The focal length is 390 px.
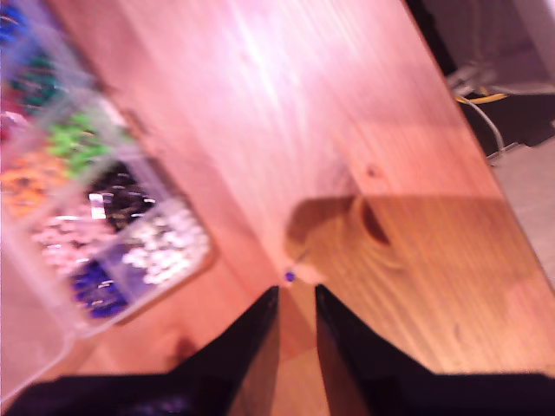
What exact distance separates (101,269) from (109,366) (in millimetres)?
50

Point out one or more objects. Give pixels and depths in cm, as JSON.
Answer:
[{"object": "blue pin", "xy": [288, 277], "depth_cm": 15.6}]

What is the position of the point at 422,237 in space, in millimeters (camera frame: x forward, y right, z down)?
(146, 52, 9)

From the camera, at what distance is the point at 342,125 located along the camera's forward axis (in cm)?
14.1

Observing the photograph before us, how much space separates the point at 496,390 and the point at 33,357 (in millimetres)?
197

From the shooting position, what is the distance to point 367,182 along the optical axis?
0.473ft

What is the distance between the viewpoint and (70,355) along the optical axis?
0.178 m

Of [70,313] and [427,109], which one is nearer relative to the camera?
[427,109]

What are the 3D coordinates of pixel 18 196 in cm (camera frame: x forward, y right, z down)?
(15.7, -10.5, -0.7)

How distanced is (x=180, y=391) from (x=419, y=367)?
4.8cm

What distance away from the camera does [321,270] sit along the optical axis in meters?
0.154

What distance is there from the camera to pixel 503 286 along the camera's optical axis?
14.5 cm

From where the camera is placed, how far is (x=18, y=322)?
0.585 ft

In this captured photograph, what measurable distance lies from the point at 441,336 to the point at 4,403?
0.202 m

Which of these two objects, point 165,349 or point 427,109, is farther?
point 165,349

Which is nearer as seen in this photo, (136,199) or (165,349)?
(136,199)

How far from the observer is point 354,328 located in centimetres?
9.9

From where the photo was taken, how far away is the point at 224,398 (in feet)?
0.228
